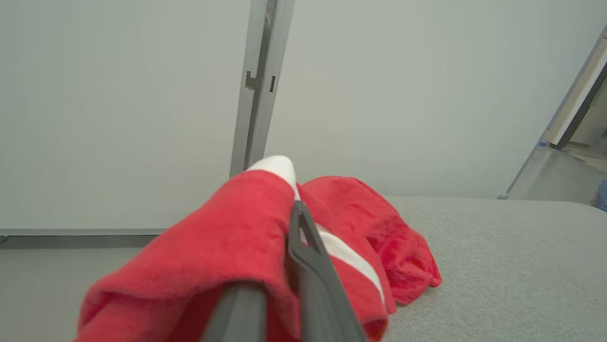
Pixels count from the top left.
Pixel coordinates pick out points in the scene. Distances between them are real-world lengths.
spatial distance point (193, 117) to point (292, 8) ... 31 centimetres
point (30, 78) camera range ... 51 centimetres
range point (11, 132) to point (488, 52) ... 114 centimetres
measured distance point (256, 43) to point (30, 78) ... 45 centimetres
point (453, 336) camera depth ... 31 centimetres
